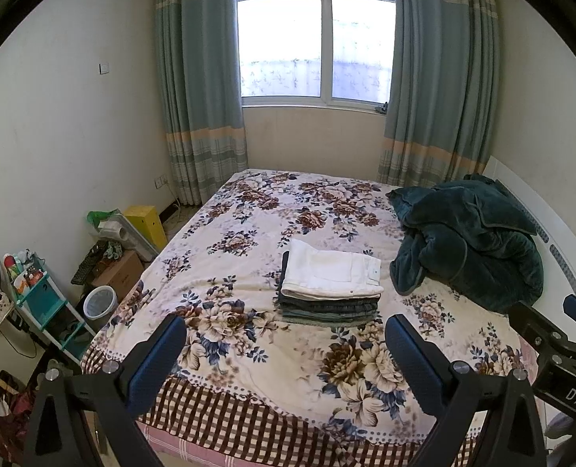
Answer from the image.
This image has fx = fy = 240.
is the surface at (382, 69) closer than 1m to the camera no
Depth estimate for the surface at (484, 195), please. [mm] about 862mm
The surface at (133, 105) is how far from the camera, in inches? about 57.3in
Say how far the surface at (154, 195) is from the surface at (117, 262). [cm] about 85.3cm
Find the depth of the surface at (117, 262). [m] about 1.343m
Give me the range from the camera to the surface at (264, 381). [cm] about 60.2cm
